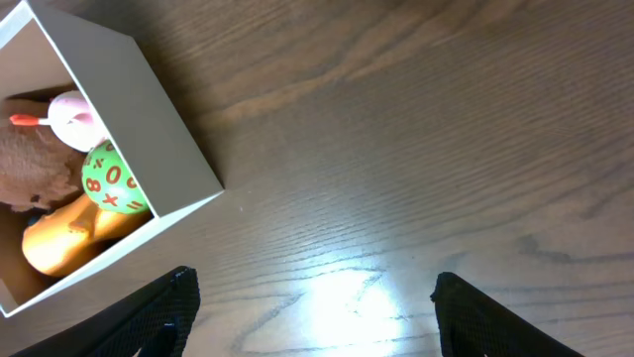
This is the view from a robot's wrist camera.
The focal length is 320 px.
Which side edge, right or left, would the pink toy seen at x=77, y=129 leave the frame through if it took the longest horizontal path out? right
Which side of the photo, bottom or top, should a crop start from so that the pink toy seen at x=77, y=129 disappears before the yellow toy seen at x=57, y=247? top
Starting from the centre of the picture, which direction leads away from the green ball seen at x=113, y=191, right or left? right
